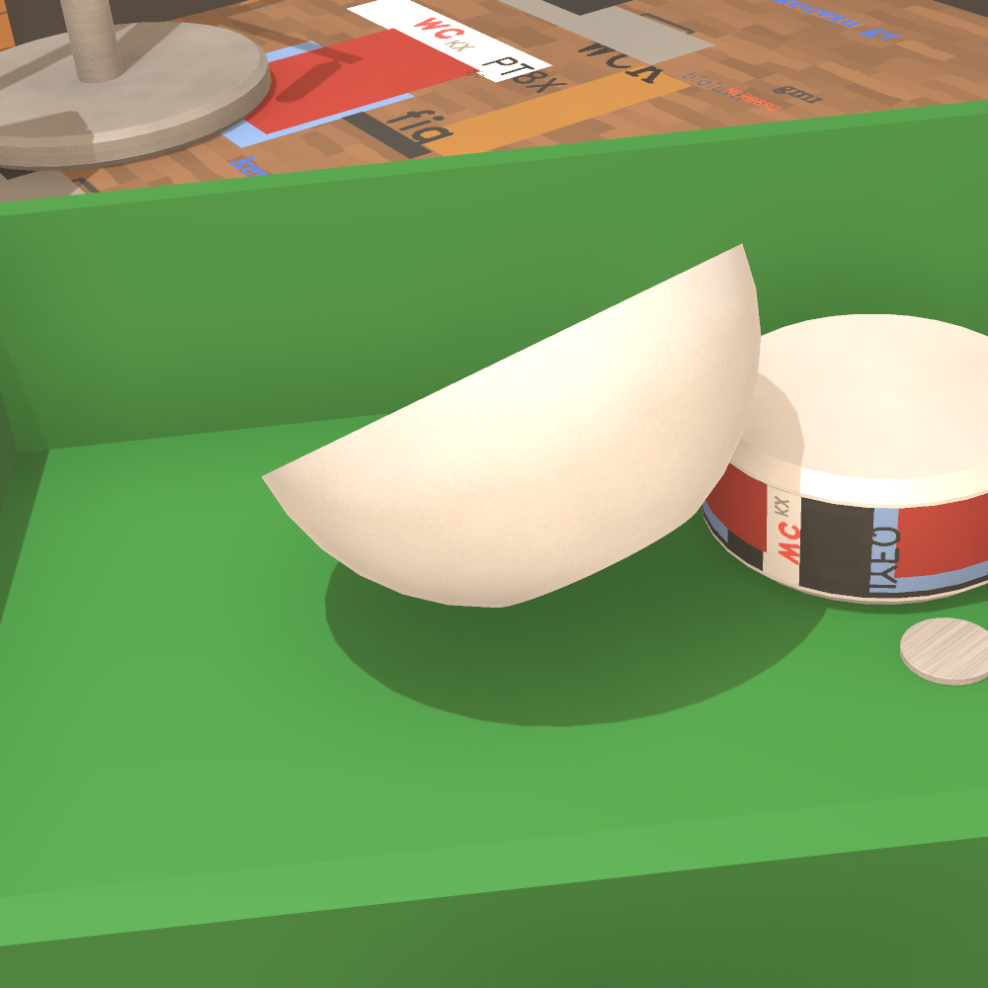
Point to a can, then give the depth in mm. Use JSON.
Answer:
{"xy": [863, 461], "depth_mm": 374}

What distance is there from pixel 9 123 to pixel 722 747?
0.444m

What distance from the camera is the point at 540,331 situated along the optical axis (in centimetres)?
46.5

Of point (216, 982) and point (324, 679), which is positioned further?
point (324, 679)

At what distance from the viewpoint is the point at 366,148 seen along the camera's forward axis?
0.650m

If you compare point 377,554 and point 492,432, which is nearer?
point 492,432

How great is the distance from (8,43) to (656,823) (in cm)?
280.1

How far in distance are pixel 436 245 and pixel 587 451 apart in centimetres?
14.2

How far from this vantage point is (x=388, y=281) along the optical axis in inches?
17.83

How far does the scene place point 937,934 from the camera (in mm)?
239

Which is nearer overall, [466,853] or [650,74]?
[466,853]

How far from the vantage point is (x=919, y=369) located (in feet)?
1.329

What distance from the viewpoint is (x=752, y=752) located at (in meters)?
0.349

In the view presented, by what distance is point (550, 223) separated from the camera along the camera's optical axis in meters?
0.447

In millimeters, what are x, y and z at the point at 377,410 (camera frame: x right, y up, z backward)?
(-33, 24, -475)

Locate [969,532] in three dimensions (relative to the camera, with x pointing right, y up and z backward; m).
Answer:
(0.106, -0.009, -0.372)

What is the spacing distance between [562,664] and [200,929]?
0.162m

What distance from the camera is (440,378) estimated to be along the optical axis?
47.1 centimetres
